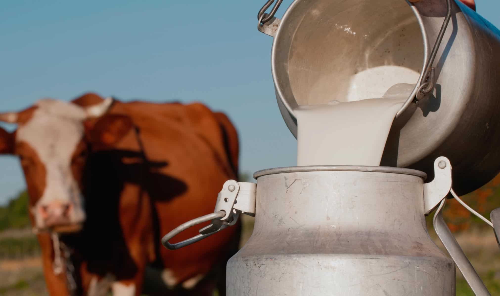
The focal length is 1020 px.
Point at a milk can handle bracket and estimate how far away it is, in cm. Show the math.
Pixel: (441, 228)
Endpoints: (434, 161), (476, 295)
Size in the image = √((476 - 434)² + (295 - 161)²) = 140 px
Real size ≈ 14.6 cm
Distance from the camera = focal length · real size / size in the image = 1020 · 14.6 / 140 = 106.4 cm
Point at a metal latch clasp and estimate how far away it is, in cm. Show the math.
Pixel: (221, 213)
Endpoints: (166, 247), (256, 185)
Size in the image = √((256 - 166)² + (247 - 185)²) = 109 px
Real size ≈ 12.0 cm
Distance from the camera = focal length · real size / size in the image = 1020 · 12.0 / 109 = 112.3 cm
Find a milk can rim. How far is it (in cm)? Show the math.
Pixel: (340, 168)
Endpoints: (256, 171), (426, 174)
Size in the image = √((426 - 256)² + (174 - 171)²) = 170 px
Real size ≈ 17.4 cm
Distance from the camera = focal length · real size / size in the image = 1020 · 17.4 / 170 = 104.4 cm
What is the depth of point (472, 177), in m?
1.231
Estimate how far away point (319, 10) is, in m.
1.240
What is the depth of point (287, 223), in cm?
105.8
